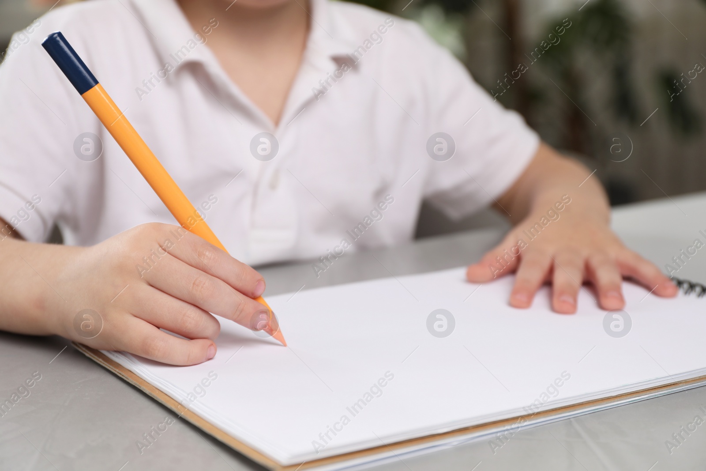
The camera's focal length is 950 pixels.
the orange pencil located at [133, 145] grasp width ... 0.8 centimetres.
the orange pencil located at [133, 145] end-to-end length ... 16.5 centimetres.
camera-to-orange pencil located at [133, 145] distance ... 40.5 centimetres.
